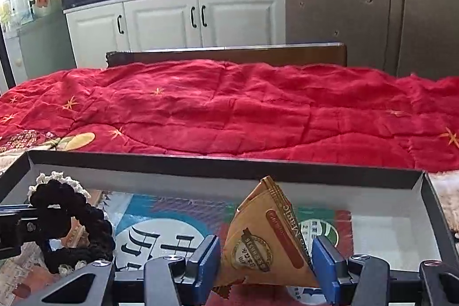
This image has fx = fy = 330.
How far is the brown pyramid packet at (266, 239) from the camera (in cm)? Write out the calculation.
Physical size ≈ 4.5 cm
Opposite edges: (266, 284), (267, 176)
Size in pixels = √((267 − 266)² + (284 − 176)²) = 108 px
Distance = focal length × physical size / size in pixels = 330 × 4.5 / 108 = 13.8 cm
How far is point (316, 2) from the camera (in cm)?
111.1
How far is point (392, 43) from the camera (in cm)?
114.5
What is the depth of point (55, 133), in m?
0.338
